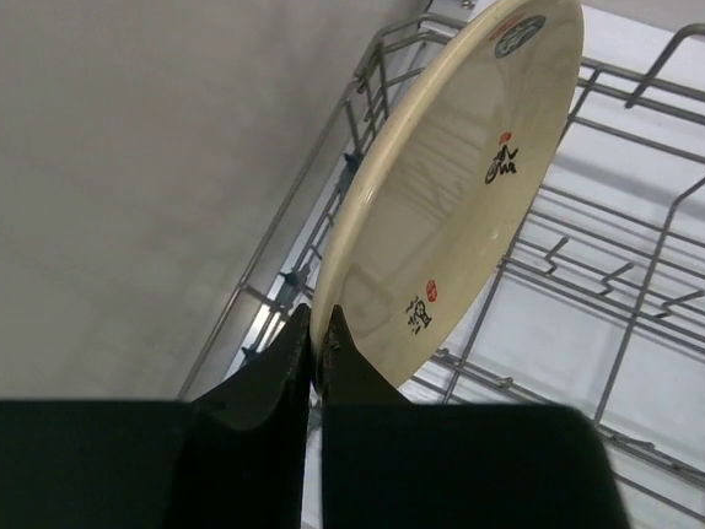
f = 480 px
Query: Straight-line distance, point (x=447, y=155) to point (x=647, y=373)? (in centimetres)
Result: about 33.8 cm
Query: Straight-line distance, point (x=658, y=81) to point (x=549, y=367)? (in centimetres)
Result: about 22.9 cm
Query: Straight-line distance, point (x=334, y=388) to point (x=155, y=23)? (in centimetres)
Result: about 18.3 cm
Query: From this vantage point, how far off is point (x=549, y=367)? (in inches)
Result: about 16.1 in
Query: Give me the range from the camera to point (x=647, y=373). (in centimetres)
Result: about 40.4 cm
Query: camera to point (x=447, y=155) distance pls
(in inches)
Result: about 6.8 in
